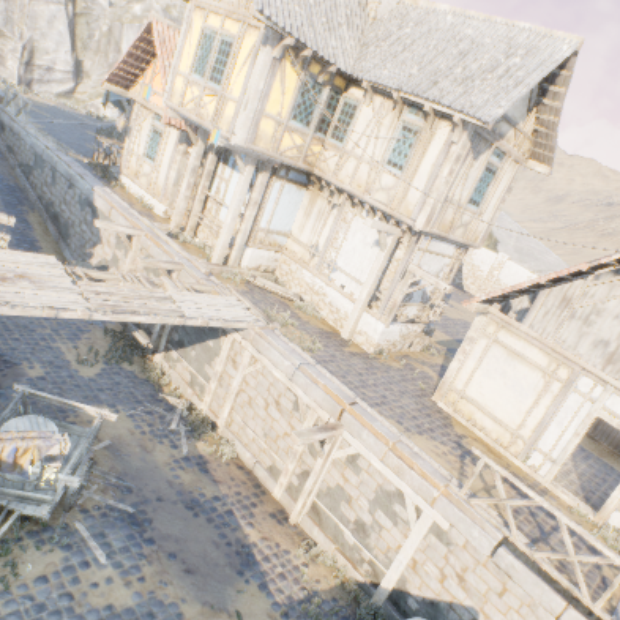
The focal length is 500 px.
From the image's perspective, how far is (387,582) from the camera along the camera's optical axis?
10384 millimetres

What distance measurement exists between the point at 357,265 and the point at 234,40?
7.03m

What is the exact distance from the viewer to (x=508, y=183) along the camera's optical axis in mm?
15823

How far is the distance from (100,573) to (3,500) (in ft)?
7.02

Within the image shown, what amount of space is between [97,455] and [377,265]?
29.1ft

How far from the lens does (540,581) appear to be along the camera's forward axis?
27.0 ft

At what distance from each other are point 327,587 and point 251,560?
1.78 meters

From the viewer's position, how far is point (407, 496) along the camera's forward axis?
10112 millimetres

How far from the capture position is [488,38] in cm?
1425

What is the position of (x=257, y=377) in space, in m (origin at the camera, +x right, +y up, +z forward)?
(-1.32, -1.84, 13.57)

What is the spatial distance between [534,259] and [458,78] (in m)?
24.2

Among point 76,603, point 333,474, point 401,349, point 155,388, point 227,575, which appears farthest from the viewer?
point 401,349

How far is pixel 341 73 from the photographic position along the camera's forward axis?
603 inches

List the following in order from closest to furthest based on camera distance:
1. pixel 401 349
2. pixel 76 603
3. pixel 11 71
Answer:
pixel 76 603 → pixel 401 349 → pixel 11 71

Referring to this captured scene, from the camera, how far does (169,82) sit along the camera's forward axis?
1670 cm

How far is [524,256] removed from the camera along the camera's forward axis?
34802mm

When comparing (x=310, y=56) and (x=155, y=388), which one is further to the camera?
(x=155, y=388)

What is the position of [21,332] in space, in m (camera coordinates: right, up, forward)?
(-8.32, -0.72, 15.71)

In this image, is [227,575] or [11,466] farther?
[227,575]

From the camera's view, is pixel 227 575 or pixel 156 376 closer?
pixel 227 575

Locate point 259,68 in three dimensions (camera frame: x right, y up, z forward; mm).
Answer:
(-1216, 6224, 13857)

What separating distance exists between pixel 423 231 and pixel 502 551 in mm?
8556

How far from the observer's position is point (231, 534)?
11.2 m
